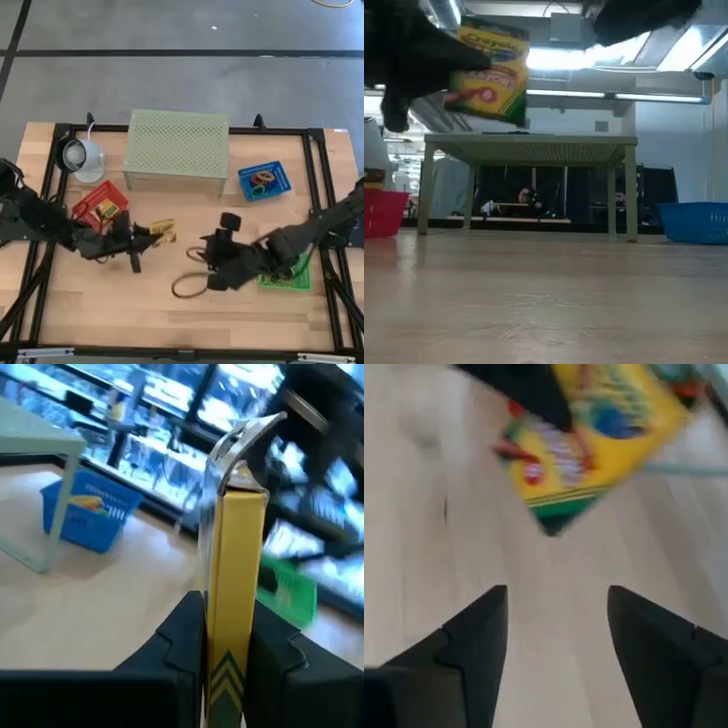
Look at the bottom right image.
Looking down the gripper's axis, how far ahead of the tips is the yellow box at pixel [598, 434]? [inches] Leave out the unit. 3.1
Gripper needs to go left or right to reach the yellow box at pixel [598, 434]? right
